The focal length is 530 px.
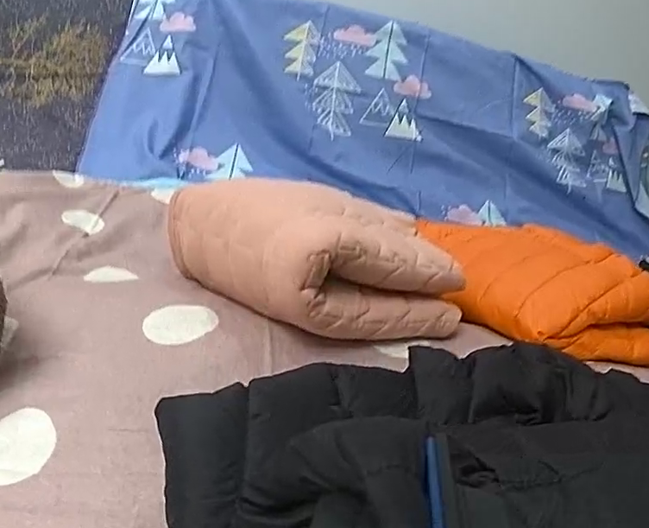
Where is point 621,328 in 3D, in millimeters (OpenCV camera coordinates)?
(328, 68, 519)

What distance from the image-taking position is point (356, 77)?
1.117 m

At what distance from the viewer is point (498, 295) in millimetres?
538

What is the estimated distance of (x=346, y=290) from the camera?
43.2 centimetres

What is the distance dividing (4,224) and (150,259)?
7.90 inches

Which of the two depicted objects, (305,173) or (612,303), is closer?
(612,303)

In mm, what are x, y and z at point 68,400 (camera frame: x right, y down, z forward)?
(-179, 88, 326)

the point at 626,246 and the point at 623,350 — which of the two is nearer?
the point at 623,350

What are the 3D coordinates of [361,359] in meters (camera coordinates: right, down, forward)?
(0.030, 0.079, 0.435)

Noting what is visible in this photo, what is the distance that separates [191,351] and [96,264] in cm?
26.5

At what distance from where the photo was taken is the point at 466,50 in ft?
3.788

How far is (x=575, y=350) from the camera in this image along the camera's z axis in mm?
493

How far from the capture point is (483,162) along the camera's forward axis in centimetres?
116.6

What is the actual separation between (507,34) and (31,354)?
130.1 centimetres

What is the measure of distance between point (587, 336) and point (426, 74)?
0.820 m

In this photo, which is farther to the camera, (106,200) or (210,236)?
(106,200)

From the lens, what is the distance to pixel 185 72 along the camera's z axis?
3.421 feet

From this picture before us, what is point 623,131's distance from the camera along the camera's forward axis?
1.194 metres

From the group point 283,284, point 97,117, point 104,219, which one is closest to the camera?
point 283,284

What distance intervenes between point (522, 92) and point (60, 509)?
125.1 centimetres

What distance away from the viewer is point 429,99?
1.142 meters

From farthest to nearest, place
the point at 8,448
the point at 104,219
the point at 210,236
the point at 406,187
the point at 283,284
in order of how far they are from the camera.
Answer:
the point at 406,187 → the point at 104,219 → the point at 210,236 → the point at 283,284 → the point at 8,448

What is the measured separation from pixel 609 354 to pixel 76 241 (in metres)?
0.637
